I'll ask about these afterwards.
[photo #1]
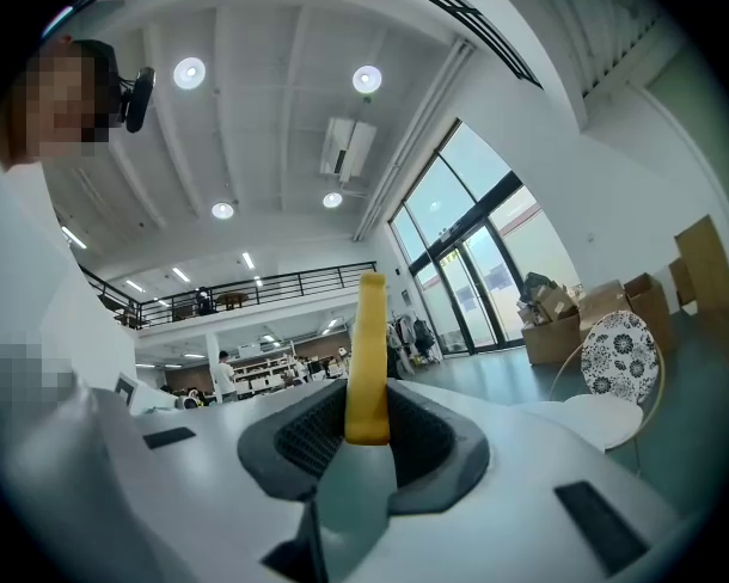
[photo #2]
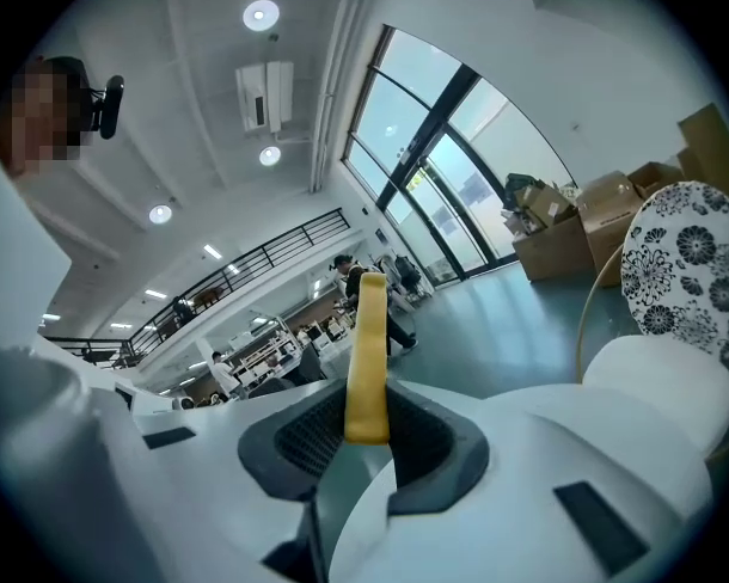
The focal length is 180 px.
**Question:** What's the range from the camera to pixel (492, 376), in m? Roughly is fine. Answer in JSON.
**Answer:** {"answer_m": 1.1}

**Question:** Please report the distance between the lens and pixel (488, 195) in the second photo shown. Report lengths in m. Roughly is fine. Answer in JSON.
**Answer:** {"answer_m": 2.3}

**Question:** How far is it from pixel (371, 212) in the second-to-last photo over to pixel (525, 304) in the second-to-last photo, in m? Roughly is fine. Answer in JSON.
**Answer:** {"answer_m": 4.6}

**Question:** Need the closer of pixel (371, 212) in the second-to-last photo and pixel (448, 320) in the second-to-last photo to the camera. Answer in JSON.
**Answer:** {"answer": "pixel (448, 320) in the second-to-last photo"}

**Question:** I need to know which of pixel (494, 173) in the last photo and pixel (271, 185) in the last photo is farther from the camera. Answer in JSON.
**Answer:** {"answer": "pixel (271, 185) in the last photo"}

